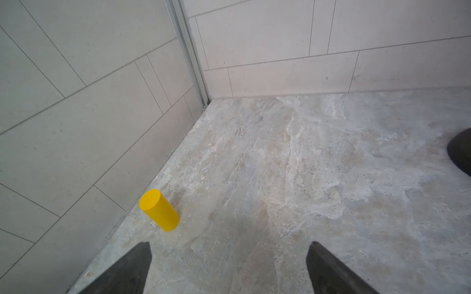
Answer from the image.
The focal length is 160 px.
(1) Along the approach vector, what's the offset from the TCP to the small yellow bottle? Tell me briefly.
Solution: Roughly 0.096 m ahead of the tips.
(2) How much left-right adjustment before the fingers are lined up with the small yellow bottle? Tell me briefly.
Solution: 0.093 m left, roughly.
